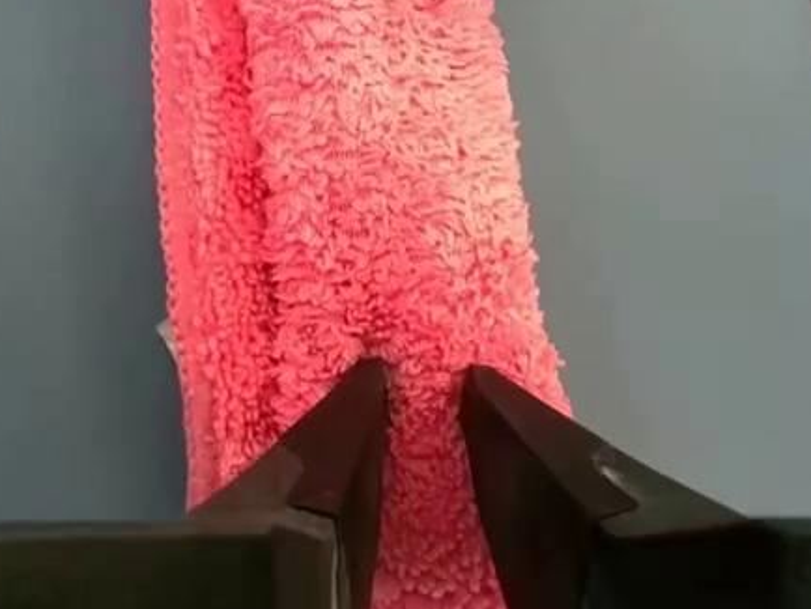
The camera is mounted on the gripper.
whats the distance to the tiny white tag at pixel x=163, y=335 from the gripper fingers
Answer: 5.1 cm.
In the wrist-mounted camera's picture, how far above or below the tool's aim does the cloth at pixel x=421, y=441 appear?
Answer: 0.5 cm down.
